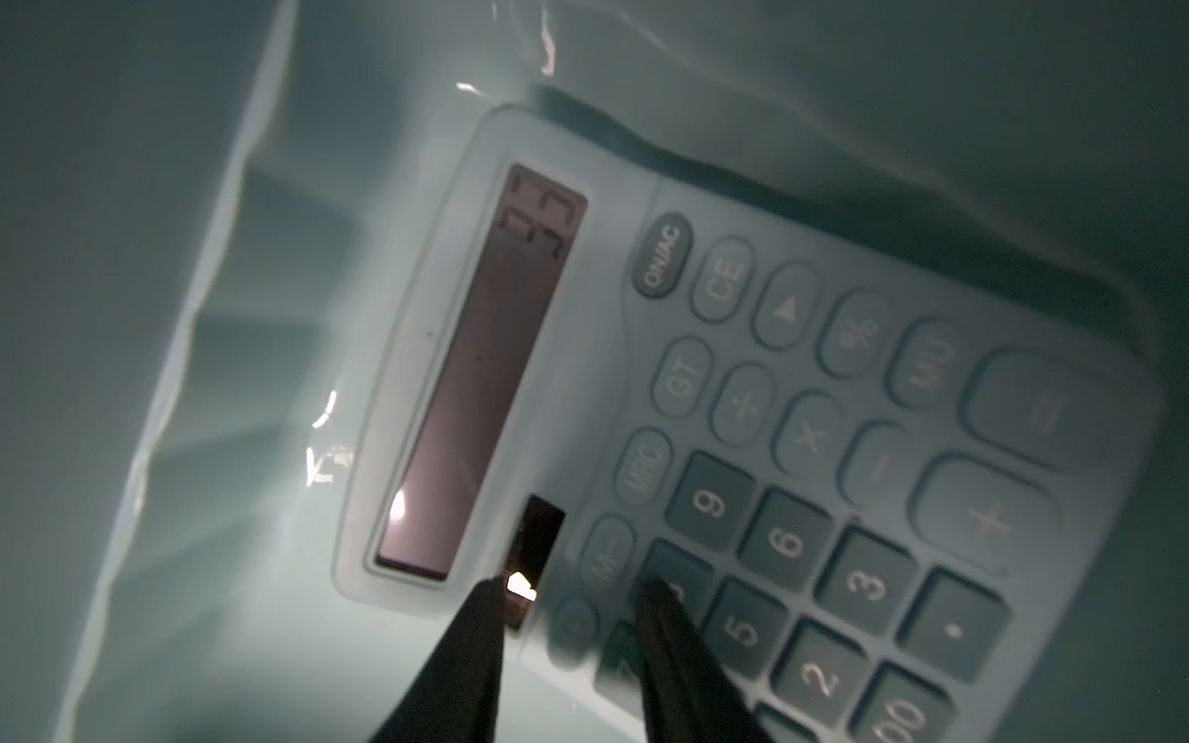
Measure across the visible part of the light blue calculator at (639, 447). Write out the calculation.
Physical span ≈ 14.1 cm
Edges: (388, 350), (1063, 613)
Span in pixels = √((1063 − 388)² + (613 − 350)²) = 724 px
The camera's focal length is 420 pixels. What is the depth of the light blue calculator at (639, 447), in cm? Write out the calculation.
Distance from the camera = focal length × physical span / span in pixels = 420 × 14.1 / 724 = 8.2 cm
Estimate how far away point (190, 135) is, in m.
0.068
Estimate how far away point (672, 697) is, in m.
0.067
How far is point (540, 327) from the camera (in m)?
0.097
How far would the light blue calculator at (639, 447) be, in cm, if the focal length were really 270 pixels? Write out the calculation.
Distance from the camera = focal length × physical span / span in pixels = 270 × 14.1 / 724 = 5.3 cm
